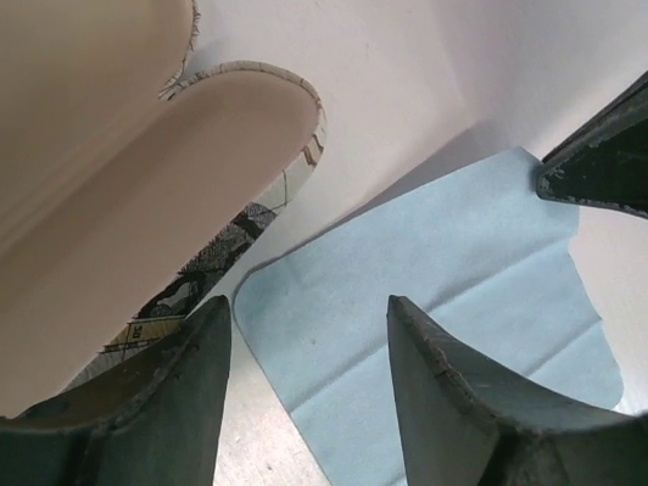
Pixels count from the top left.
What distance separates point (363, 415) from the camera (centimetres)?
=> About 19 centimetres.
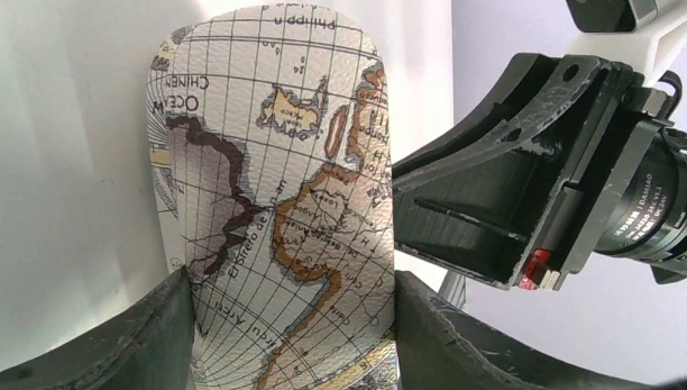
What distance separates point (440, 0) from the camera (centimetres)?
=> About 63 centimetres.
